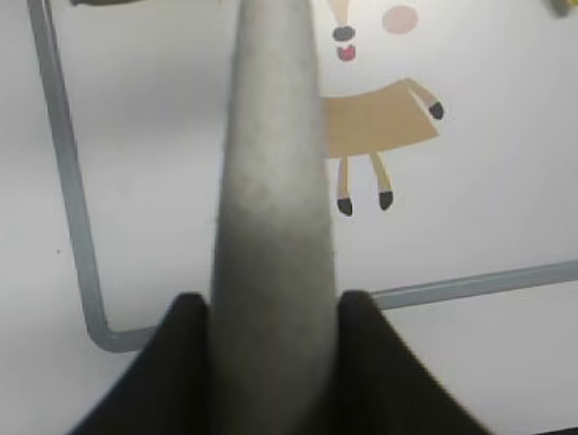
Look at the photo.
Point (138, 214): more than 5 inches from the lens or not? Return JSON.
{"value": true}

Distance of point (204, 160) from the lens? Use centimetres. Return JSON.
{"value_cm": 29.2}

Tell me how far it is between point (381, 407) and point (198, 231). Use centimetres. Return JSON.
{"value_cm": 21.4}

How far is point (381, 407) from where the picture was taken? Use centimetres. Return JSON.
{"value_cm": 8.7}

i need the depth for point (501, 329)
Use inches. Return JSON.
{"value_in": 12.2}

